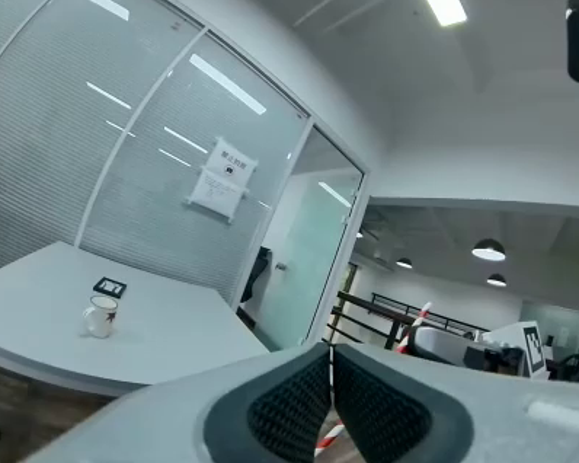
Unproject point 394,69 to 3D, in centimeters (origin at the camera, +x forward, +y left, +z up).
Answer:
(207.6, -116.8, 196.2)

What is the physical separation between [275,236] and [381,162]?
5.309 feet

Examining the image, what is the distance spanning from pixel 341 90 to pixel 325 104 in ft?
1.003

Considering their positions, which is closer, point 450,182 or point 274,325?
point 450,182

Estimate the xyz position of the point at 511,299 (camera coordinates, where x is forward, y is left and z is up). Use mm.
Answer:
(3942, -5895, -1850)

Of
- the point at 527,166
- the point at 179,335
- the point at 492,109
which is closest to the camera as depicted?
the point at 179,335

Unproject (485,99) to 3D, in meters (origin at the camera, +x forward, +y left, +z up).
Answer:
(1.665, -2.127, 1.550)

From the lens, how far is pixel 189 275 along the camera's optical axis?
1.477 m

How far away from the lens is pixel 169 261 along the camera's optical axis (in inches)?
54.86

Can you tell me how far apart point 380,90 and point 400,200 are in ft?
4.852

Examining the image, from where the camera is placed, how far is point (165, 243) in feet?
4.488

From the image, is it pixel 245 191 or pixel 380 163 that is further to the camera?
pixel 380 163

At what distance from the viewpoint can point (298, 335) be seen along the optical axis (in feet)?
7.291

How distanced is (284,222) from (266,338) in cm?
143.0

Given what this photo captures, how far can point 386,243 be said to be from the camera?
17.617 feet

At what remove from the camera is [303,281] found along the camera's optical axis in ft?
7.935

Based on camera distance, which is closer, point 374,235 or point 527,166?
point 527,166

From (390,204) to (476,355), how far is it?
2.482m

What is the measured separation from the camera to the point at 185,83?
1.289 metres

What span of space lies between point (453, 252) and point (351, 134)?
501.2cm

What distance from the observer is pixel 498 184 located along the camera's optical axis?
136.5 centimetres

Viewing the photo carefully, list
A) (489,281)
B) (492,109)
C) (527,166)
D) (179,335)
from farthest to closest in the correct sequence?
(489,281) → (492,109) → (527,166) → (179,335)

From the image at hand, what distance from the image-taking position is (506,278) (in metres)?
4.122
